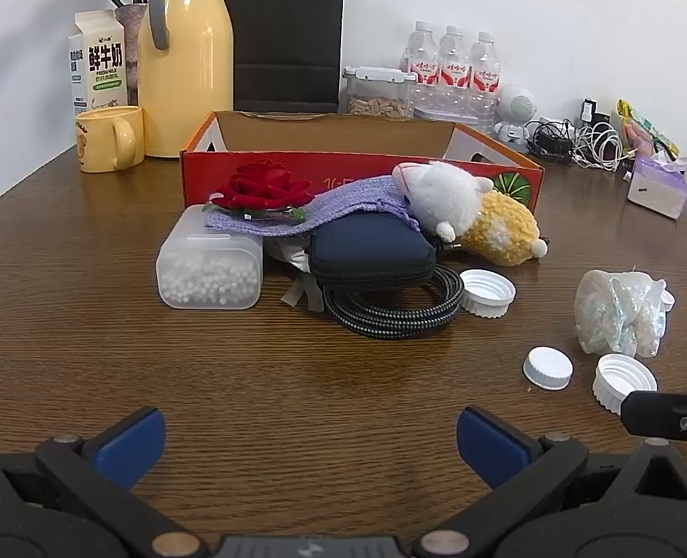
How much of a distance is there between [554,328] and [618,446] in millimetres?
107

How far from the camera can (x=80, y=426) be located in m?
0.184

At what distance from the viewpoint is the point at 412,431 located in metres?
0.205

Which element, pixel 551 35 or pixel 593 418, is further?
pixel 551 35

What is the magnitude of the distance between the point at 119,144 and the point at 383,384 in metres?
0.450

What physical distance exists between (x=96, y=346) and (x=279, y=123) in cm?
40.5

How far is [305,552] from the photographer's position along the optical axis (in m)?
0.056

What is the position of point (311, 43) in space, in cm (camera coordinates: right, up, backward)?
(-4.7, 37.9, -67.0)

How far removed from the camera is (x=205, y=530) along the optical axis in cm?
14.9

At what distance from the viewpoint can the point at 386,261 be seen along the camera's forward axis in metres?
0.249

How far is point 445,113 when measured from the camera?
0.755 metres

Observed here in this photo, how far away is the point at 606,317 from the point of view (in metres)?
0.245

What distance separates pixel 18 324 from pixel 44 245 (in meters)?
0.132

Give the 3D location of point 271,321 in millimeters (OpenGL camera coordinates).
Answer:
(-44, -26, -275)

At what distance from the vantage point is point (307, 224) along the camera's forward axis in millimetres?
288

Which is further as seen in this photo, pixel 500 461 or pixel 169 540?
pixel 500 461

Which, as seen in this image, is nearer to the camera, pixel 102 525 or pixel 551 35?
pixel 102 525

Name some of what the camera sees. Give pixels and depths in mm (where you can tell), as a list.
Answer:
- red fabric rose (263, 187): 276 mm
- purple knitted cloth (315, 206): 312 mm
- coiled braided cable (395, 317)
- dark blue zip pouch (370, 249): 256 mm
- open red cardboard box (358, 175)
- table (7, 280): 290 mm
